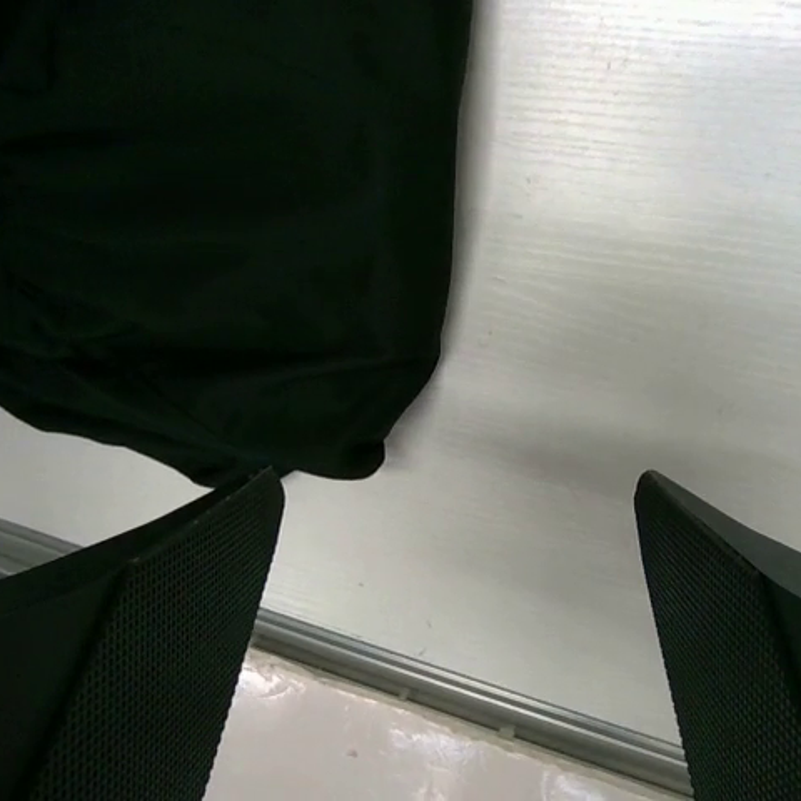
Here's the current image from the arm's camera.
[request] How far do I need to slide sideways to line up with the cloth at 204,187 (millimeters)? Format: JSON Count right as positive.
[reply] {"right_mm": -103}
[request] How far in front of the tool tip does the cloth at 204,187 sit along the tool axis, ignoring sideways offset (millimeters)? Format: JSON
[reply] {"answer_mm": 144}
